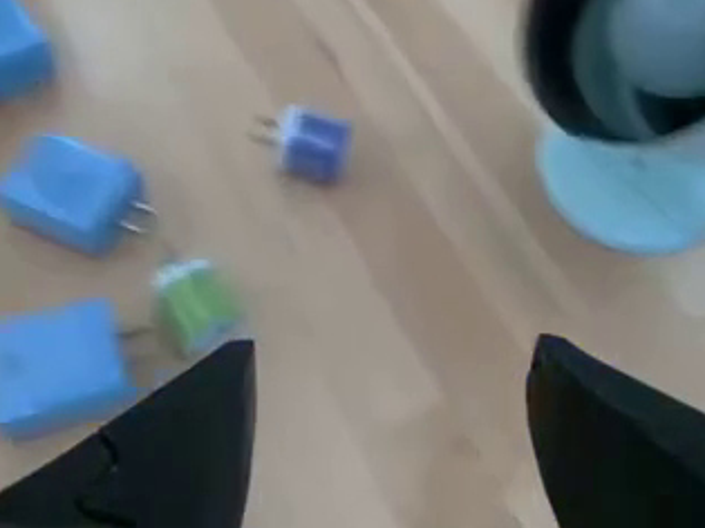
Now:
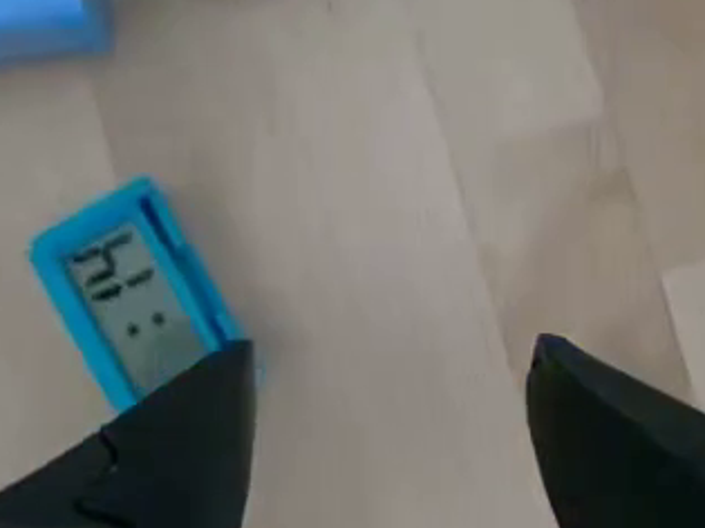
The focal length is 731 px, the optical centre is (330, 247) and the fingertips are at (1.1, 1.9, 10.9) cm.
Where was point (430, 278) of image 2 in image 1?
[362, 525]
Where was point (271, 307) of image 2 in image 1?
out of view
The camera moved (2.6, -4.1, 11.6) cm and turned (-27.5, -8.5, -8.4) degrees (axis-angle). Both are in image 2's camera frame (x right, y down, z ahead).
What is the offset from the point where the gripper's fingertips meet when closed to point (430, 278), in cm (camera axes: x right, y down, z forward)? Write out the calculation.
In image 1: (362, 525)
Lens distortion: small
Without the rotation = (362, 525) rotated by (27.5, 8.5, 8.4) degrees = (455, 173)
Shift in y = 173 - 278 = -105 px
Pixels from centre = 173 - 247 = -74 px
Depth = (focal length * move down - pixels from centre * move ahead) / shift = (731 * (-4.1) - (-74) * 11.6) / (-105) = (-2997.1 - (-858.4)) / (-105) = -2138.7 / (-105) = 20.4 cm
Right of the camera = (x - centre x) * depth / focal length = (430 - 330) * 20.4 / 731 = 2.8 cm
Down from the camera = (y - centre y) * depth / focal length = (278 - 247) * 20.4 / 731 = 0.9 cm
Offset = (right, down, depth) - fingertips = (2.8, 0.9, 20.4) - (1.1, 1.9, 10.9) = (1.7, -1.0, 9.5) cm
Between the fingers? no
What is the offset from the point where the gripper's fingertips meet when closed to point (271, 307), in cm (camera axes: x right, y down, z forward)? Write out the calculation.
In image 1: out of view, so can't triangulate
Estimated depth ≈ 20.4 cm
Right of the camera = (x - centre x) * depth / focal length = (271 - 330) * 20.4 / 731 = -1.6 cm
Down from the camera = (y - centre y) * depth / focal length = (307 - 247) * 20.4 / 731 = 1.7 cm
Offset = (right, down, depth) - fingertips = (-1.6, 1.7, 20.4) - (1.1, 1.9, 10.9) = (-2.7, -0.2, 9.5) cm
Between the fingers? no
